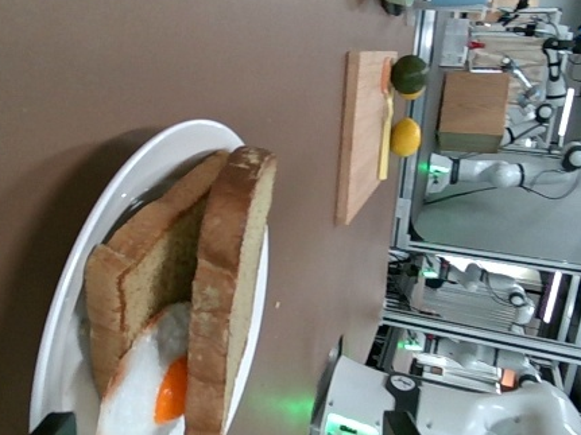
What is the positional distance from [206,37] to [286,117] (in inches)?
6.76

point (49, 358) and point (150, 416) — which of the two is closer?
point (49, 358)

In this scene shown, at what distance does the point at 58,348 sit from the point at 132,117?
0.122 m

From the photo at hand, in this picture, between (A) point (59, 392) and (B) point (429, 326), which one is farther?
(B) point (429, 326)

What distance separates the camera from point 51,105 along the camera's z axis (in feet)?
0.669

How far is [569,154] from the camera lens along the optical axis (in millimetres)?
2479

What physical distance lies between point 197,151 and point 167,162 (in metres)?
0.025

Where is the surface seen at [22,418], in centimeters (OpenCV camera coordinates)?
(-11.2, 8.4, 21.0)

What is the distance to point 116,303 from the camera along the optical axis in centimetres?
20.2

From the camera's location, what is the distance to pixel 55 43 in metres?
0.202

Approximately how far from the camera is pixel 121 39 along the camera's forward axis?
24.0cm

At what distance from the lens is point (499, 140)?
286.3 cm

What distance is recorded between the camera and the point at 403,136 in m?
1.075

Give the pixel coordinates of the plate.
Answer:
(66, 341)

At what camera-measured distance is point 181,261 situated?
9.95 inches

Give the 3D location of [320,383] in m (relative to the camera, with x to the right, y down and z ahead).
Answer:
(0.045, 0.259, 0.812)

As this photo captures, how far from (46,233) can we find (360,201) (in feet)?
2.164

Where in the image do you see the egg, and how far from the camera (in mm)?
(146, 403), 238 mm
